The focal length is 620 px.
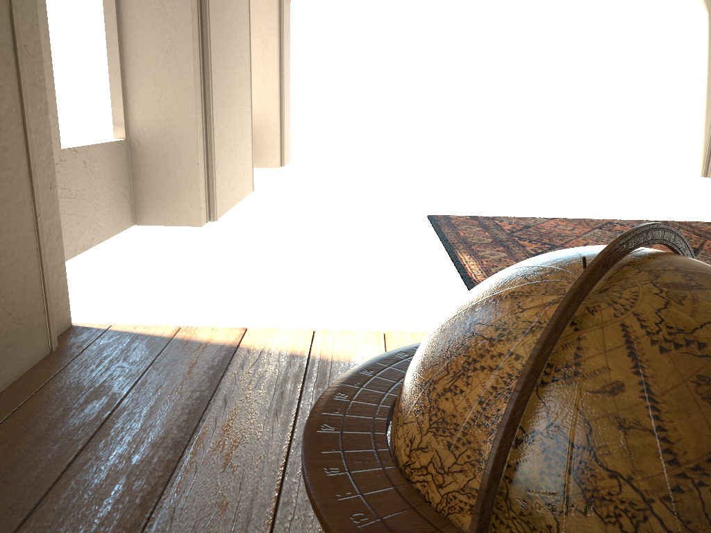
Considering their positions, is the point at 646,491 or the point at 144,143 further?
the point at 144,143

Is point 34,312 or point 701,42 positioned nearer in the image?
point 34,312

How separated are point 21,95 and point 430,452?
3.63 meters

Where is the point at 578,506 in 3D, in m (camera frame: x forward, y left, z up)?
(0.90, -0.33, -0.33)

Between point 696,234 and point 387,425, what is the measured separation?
336 inches

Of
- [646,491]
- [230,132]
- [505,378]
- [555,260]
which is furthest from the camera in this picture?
[230,132]

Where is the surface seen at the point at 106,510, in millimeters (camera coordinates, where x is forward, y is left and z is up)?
(2554, 1033, -961)

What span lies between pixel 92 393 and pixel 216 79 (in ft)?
20.0

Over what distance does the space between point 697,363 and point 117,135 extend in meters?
8.09

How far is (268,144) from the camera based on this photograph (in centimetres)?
1573

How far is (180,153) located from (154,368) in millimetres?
4803

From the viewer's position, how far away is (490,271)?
20.7 feet

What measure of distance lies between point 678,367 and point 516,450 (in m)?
0.27

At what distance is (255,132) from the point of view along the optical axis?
15649 millimetres

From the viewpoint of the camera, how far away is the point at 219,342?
436 centimetres

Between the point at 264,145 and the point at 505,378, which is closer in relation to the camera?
the point at 505,378

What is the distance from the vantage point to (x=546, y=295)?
3.58ft

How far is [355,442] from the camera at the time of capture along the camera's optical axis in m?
1.26

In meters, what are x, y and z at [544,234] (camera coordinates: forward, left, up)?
(8.21, -2.51, 0.59)

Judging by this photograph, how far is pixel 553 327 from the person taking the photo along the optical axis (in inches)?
38.1

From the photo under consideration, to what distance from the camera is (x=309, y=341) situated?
4422 millimetres

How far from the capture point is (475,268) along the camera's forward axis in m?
6.40

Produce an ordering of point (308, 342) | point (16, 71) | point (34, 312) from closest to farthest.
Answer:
point (16, 71) → point (34, 312) → point (308, 342)
